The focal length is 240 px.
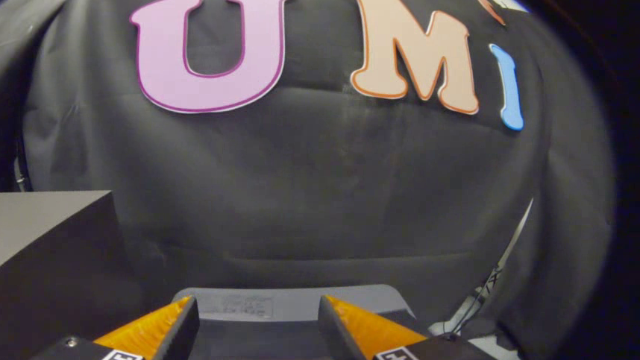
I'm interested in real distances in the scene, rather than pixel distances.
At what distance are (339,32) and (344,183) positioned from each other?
235mm

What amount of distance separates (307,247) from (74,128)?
0.42m

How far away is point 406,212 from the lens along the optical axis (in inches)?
13.85

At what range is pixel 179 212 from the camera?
0.29 meters

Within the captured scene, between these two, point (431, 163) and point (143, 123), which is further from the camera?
point (431, 163)

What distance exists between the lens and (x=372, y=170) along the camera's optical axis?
1.083 feet

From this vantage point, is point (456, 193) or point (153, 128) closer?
point (153, 128)

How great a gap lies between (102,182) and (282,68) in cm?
31.7

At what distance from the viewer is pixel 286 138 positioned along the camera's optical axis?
0.30 m

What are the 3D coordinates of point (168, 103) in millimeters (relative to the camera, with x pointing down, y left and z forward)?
(-117, 182, 252)

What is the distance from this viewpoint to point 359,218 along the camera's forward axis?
1.123 ft

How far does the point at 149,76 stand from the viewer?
0.23 m

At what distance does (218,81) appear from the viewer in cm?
25.8

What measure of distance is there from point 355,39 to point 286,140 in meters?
0.18

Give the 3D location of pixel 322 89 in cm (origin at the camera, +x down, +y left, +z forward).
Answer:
(-12.8, -0.8, 28.4)

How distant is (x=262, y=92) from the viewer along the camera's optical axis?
0.895 ft
